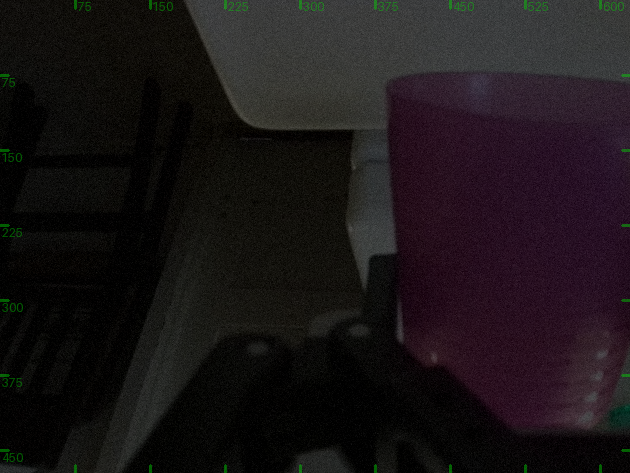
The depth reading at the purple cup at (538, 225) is 12 cm.
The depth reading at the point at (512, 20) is 21 cm.
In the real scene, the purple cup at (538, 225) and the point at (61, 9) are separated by 151 cm, point to point.
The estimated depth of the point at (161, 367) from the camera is 137 cm.
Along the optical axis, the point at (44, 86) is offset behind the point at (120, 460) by 36 cm.
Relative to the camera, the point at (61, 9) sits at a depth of 142 cm.
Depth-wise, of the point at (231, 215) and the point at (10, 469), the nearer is the point at (10, 469).
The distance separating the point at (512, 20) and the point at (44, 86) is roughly 162 cm.
